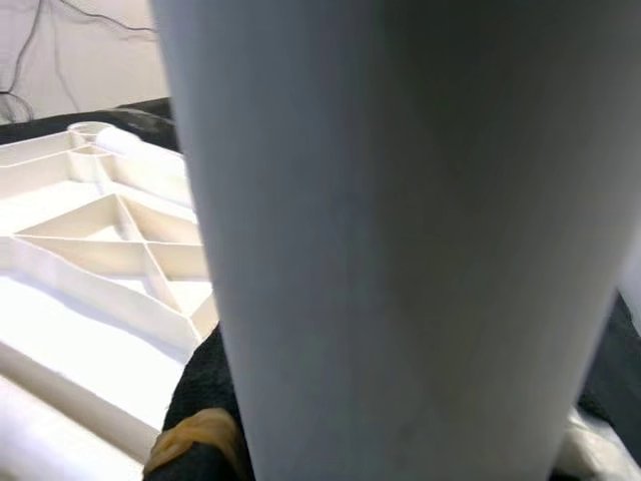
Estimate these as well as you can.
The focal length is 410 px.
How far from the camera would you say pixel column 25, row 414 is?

approx. 0.160 m

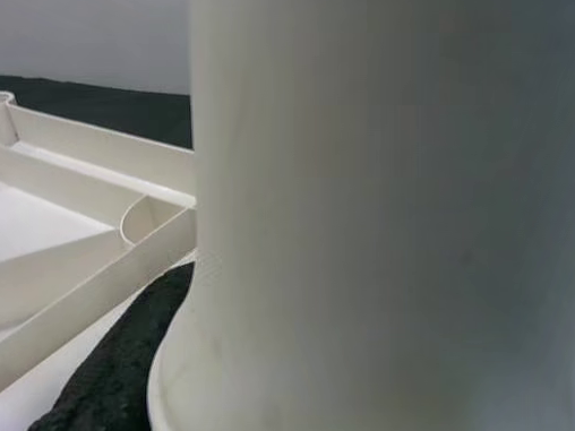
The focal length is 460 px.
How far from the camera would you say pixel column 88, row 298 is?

approx. 0.154 m

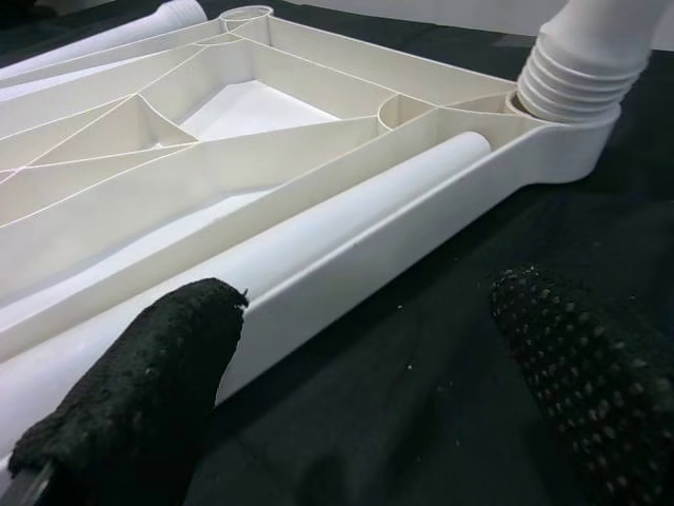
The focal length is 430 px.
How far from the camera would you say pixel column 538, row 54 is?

approx. 0.194 m

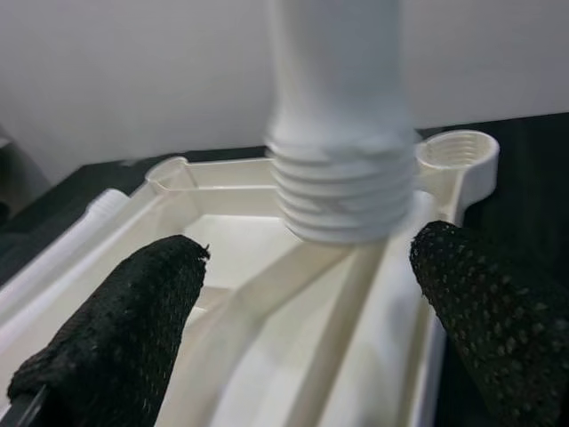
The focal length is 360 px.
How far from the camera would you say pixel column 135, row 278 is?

approx. 0.070 m

